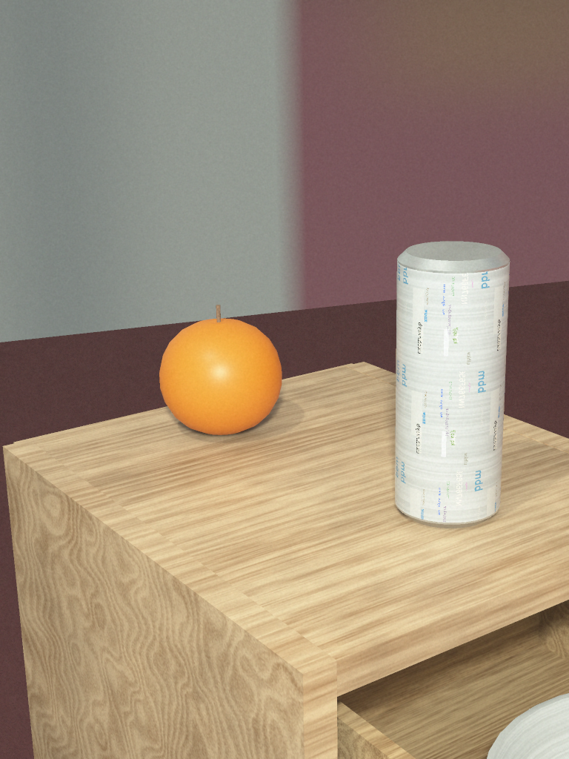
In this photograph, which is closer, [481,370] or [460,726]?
[481,370]

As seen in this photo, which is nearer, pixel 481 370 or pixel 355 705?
pixel 481 370

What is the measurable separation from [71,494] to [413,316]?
210 mm

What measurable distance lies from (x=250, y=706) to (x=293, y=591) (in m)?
0.053

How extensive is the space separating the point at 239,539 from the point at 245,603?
0.211ft

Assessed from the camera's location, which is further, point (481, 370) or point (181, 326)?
point (181, 326)

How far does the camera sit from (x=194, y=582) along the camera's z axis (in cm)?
53.3

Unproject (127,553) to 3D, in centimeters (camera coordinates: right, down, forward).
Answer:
(-7.7, 8.5, 57.9)

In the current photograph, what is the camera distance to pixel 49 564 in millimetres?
673

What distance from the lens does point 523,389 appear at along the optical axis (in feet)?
14.331

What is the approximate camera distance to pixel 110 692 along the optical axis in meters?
0.633

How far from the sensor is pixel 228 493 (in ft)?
2.063

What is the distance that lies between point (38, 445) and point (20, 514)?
1.64 inches

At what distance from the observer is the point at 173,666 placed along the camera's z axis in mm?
559

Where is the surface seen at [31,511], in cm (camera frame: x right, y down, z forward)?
(-14.5, 7.6, 68.1)

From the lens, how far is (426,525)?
1.920 ft

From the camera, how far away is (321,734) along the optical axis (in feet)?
1.555
